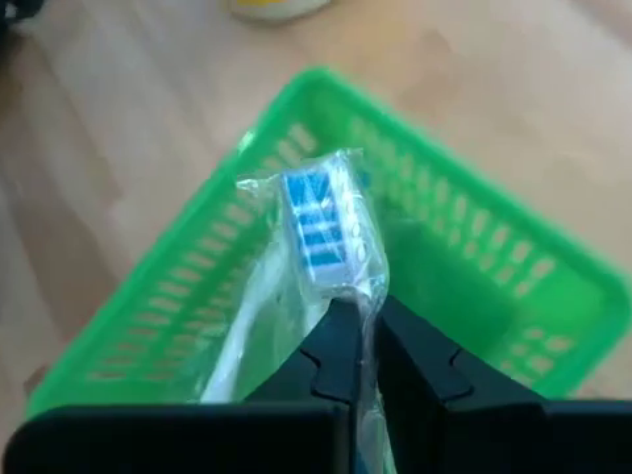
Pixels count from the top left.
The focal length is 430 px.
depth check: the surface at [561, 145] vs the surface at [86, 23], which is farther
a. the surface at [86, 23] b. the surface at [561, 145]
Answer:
a.
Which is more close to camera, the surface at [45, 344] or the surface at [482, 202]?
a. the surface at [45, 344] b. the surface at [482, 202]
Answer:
b.
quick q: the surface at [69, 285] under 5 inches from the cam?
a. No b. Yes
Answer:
a.
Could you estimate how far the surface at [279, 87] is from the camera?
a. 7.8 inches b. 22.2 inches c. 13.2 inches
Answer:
a.
